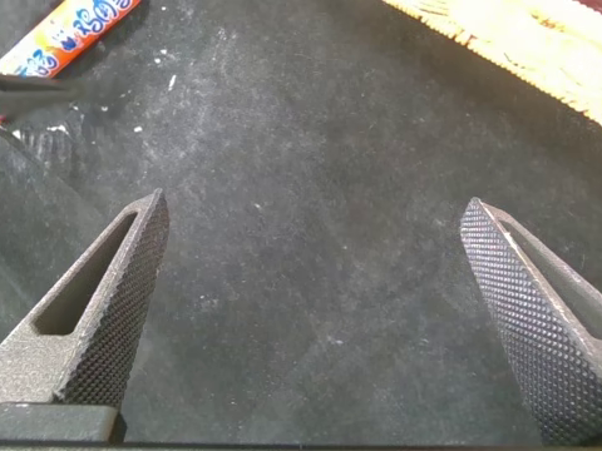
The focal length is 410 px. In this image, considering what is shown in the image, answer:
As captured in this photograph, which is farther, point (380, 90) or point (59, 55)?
point (59, 55)

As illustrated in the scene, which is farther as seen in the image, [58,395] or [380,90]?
[380,90]

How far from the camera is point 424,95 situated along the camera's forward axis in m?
0.23

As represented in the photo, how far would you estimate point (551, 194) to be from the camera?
21.6 centimetres

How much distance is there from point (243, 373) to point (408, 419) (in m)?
0.10

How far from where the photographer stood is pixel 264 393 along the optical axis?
254mm

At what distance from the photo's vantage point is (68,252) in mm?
297

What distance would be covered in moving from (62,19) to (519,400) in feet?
1.21

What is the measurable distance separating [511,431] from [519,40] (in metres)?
0.20

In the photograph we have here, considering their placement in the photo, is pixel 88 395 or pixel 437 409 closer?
pixel 88 395

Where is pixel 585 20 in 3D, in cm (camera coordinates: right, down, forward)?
(10.6, -7.7, 15.6)

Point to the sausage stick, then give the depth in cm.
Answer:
(68, 31), 27.6 cm

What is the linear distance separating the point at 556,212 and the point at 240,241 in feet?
0.58

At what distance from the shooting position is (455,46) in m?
0.23

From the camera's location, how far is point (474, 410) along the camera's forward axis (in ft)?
0.73

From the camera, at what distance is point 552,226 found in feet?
0.70

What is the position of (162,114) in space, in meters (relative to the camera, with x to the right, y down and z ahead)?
(-0.096, -0.077, 0.279)

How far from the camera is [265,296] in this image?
0.26 meters
